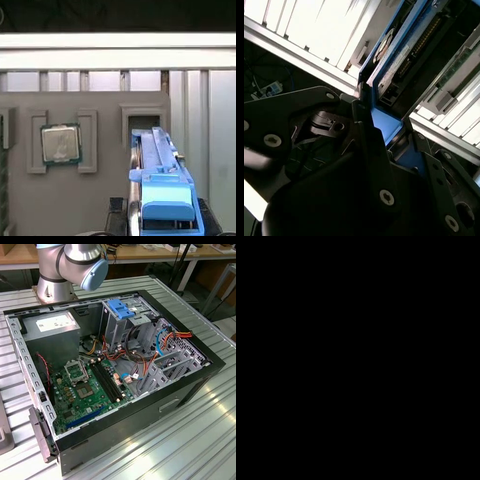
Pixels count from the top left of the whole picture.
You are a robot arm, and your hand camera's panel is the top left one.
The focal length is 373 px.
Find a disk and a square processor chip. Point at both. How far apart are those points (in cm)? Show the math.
Disk: pixel (158, 165), depth ≈ 15.9 cm
Square processor chip: pixel (61, 144), depth ≈ 34.6 cm
Gap across the image ≈ 8.6 cm
Depth gap = 34.6 − 15.9 = 18.7 cm
Total distance = √(gap across the image² + depth gap²) = √(8.6² + 18.7²) = 20.6 cm
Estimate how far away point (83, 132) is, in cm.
35.0
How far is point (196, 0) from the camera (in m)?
1.231
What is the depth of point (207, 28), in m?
1.234
